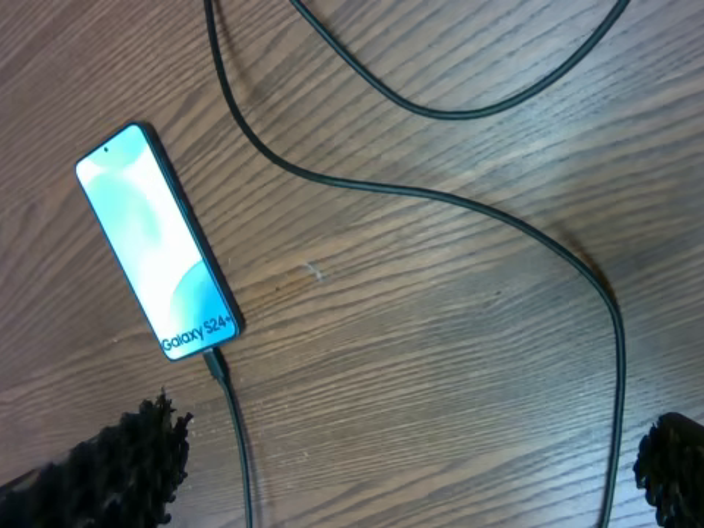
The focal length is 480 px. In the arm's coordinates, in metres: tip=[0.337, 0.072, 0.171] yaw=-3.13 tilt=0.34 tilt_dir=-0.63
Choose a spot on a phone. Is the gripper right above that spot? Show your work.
Phone: at (126, 176)
Going straight down, the gripper lands at: (513, 255)
Offset right in the image ~ -0.260 m
Offset up in the image ~ 0.038 m
Image right, in the arm's axes = (cos(yaw), sin(yaw)) = (cos(-3.13), sin(-3.13)) = (-1.000, -0.012)
Image up, in the arm's axes = (-sin(yaw), cos(yaw)) = (0.012, -1.000)
Move = offset right * image right + offset up * image up = -0.260 * (-1.000, -0.012) + 0.038 * (0.012, -1.000) = (0.260, -0.035) m
New position = tip + move = (0.337, 0.072) + (0.260, -0.035) = (0.597, 0.037) m
Distance to move = sqrt(0.260**2 + (-0.035)**2) = 0.262 m
Lined up (within 0.02 m)? 0.262 >= 0.02, so no
